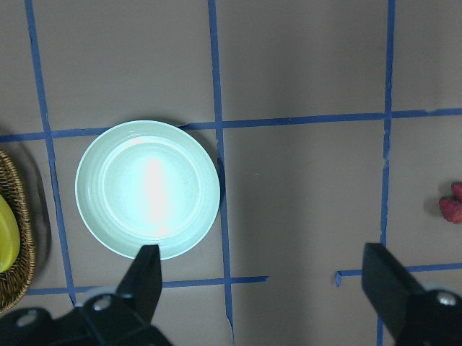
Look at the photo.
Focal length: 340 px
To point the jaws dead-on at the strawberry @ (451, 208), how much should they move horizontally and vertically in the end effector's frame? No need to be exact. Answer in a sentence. The alignment correction needed for the strawberry @ (451, 208) in the gripper frame is 29 cm right and 8 cm down.
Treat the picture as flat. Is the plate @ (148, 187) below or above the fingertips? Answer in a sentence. The plate @ (148, 187) appears above the fingertips in the picture.
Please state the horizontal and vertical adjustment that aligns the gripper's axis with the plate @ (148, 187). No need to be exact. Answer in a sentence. In gripper coordinates, pointing the fingers straight at the plate @ (148, 187) calls for a shift of 14 cm left and 5 cm down.
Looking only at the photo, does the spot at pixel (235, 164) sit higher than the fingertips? Yes.
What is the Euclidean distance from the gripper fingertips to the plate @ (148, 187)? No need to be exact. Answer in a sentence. The distance separating the plate @ (148, 187) from the fingertips is 35 cm.
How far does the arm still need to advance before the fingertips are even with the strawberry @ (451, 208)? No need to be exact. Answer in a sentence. The forward offset of the strawberry @ (451, 208) from the gripper's fingertips along the tool axis is 32 cm.
